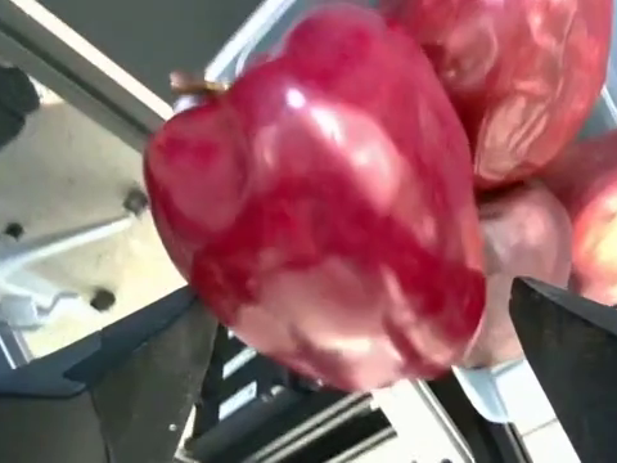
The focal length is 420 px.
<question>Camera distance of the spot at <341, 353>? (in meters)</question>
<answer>0.091</answer>
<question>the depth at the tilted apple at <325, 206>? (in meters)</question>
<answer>0.075</answer>
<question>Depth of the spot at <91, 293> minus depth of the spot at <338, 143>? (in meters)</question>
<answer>1.260</answer>
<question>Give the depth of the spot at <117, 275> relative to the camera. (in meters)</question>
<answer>1.291</answer>
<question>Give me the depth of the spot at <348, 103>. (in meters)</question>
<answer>0.072</answer>
